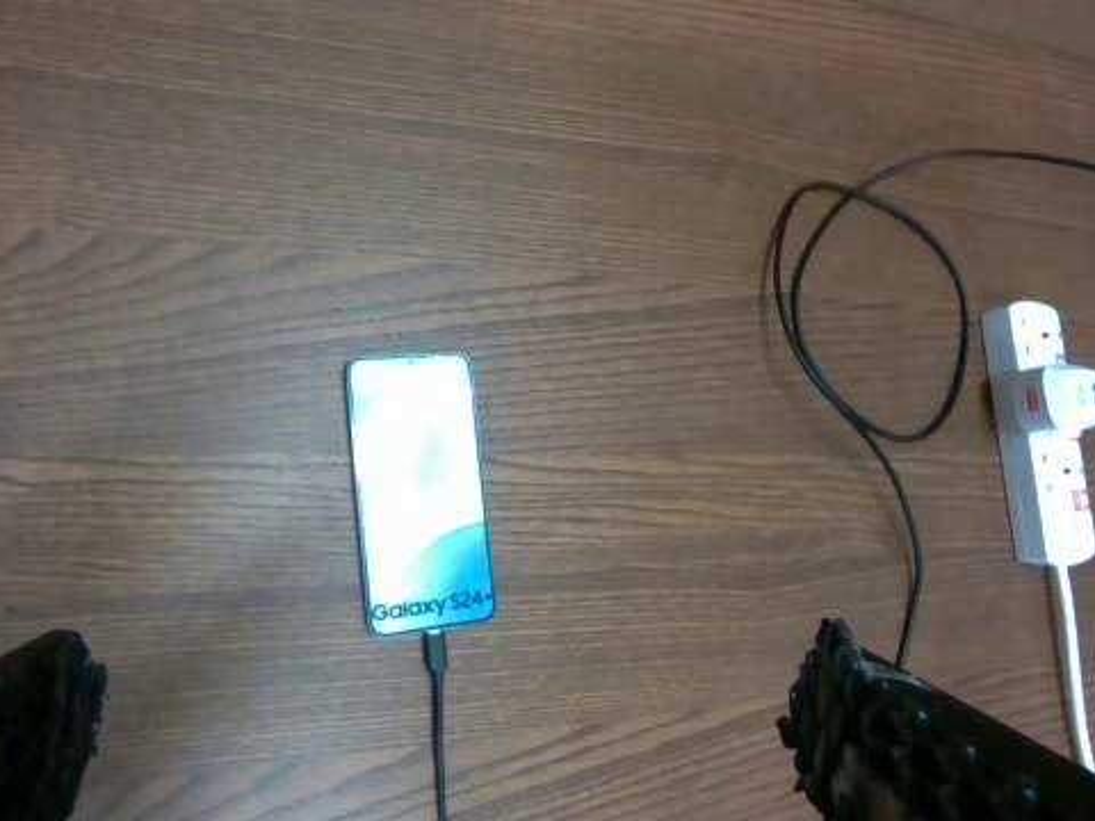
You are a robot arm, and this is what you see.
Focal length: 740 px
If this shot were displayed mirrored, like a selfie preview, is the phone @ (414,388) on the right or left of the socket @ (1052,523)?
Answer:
Right
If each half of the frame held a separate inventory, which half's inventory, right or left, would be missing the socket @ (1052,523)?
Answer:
Left
